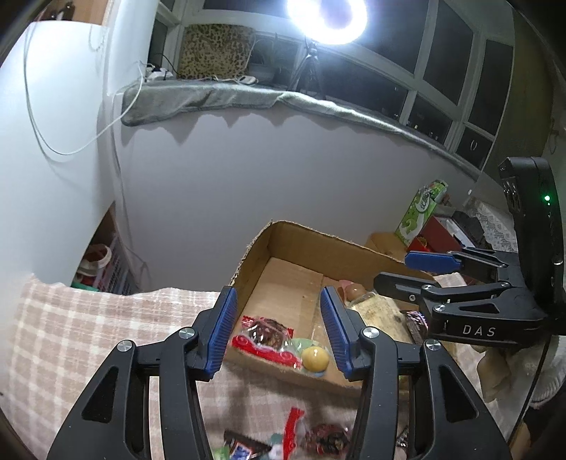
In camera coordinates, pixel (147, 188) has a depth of 54.3 centimetres.
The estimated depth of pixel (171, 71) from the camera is 75.8 centimetres.
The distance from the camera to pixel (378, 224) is 84.6 centimetres.
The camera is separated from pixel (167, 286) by 81.9 centimetres.
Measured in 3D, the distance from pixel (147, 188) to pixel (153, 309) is 47.0 centimetres.
